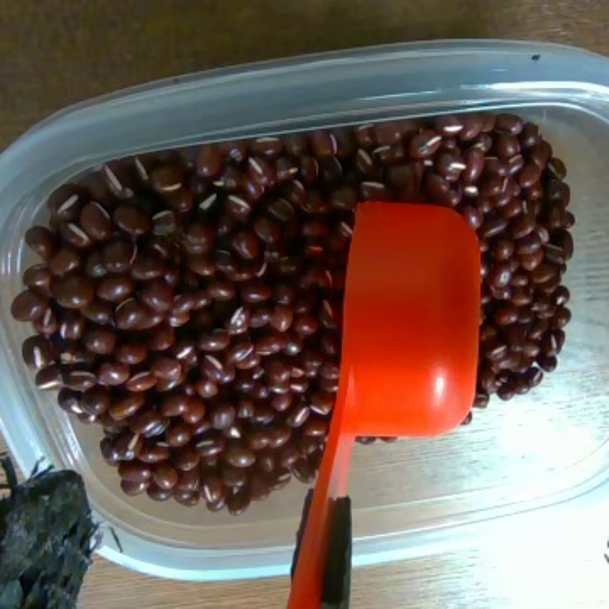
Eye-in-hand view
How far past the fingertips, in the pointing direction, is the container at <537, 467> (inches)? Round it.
About 4 in.
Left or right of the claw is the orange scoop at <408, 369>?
Right, I think.
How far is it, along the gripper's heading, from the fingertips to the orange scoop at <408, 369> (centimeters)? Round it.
Something like 3 cm.
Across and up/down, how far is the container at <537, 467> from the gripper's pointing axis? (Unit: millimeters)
It's 74 mm to the right and 88 mm down in the gripper's frame.
